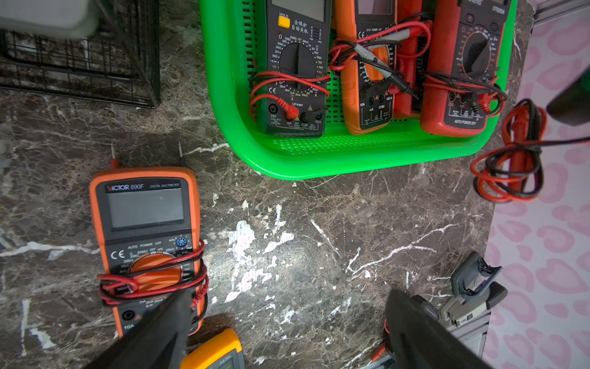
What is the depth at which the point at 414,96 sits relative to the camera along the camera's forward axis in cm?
27.2

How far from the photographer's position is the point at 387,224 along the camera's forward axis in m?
0.368

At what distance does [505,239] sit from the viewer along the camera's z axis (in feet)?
1.878

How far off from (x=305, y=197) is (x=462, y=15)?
25.9 cm

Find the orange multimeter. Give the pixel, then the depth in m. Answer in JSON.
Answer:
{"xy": [145, 243], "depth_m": 0.186}

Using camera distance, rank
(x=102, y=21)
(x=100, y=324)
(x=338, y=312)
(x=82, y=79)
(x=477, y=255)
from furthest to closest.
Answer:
(x=477, y=255), (x=338, y=312), (x=100, y=324), (x=82, y=79), (x=102, y=21)

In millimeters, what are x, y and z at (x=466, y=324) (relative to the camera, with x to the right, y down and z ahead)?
(481, 354, 556)

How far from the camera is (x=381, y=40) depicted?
231 millimetres

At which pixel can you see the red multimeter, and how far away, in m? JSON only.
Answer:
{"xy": [463, 64], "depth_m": 0.232}

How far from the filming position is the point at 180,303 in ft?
0.273

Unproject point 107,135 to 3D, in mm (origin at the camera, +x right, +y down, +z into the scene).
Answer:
(-174, -44, 198)

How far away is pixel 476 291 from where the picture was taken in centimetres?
47.3

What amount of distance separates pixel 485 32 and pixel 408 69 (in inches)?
3.14

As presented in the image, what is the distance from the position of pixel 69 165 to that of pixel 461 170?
614 millimetres

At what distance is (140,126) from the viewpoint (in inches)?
8.16

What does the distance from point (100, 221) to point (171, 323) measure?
150 millimetres

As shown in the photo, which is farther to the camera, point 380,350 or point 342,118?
point 380,350

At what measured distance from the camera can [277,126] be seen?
0.219m

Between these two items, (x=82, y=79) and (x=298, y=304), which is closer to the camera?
(x=82, y=79)
